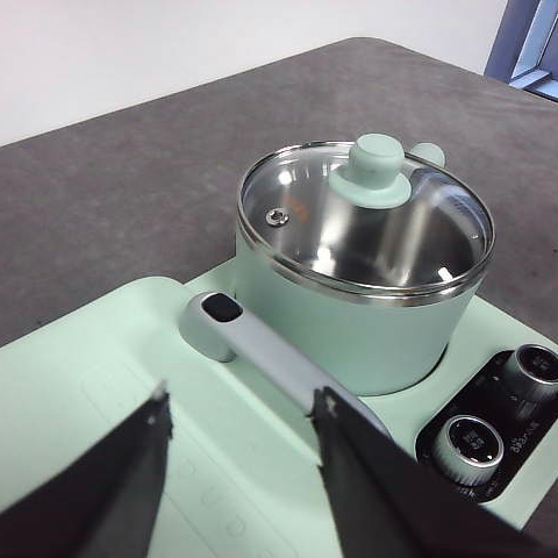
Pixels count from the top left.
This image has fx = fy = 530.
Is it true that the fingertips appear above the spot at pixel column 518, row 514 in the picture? yes
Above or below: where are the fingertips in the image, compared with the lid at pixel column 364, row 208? below
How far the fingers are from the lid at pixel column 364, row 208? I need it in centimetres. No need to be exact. 21 cm
